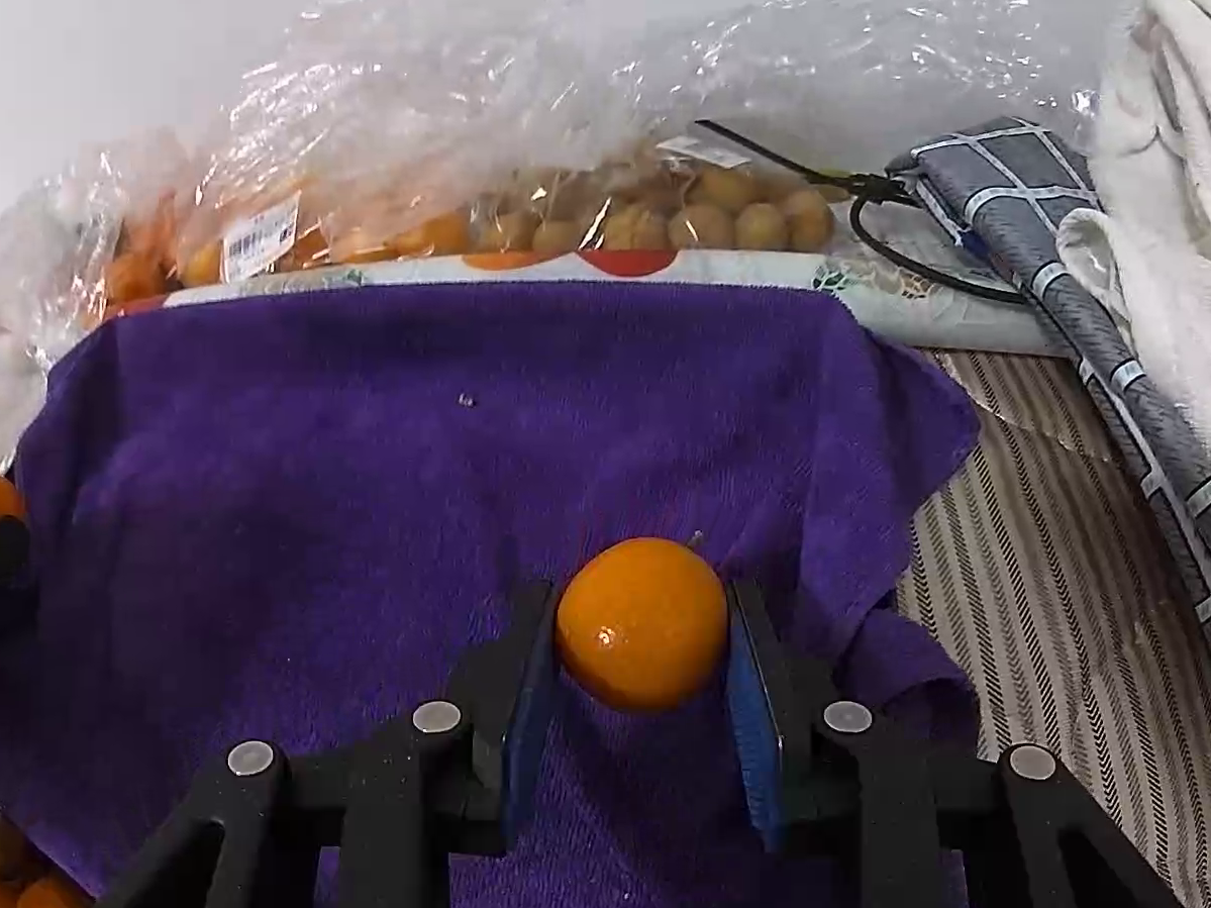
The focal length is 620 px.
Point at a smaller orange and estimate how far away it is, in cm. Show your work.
Pixel: (642, 621)
Edges: (592, 695), (694, 552)
Apparent size = √((694 - 592)² + (695 - 552)²) = 176 px
Real size ≈ 3.1 cm
Distance from the camera = focal length · real size / apparent size = 620 · 3.1 / 176 = 10.9 cm
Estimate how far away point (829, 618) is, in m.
0.123
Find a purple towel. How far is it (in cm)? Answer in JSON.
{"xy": [284, 503], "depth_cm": 18.1}
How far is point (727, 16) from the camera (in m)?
0.192
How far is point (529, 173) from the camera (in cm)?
24.5
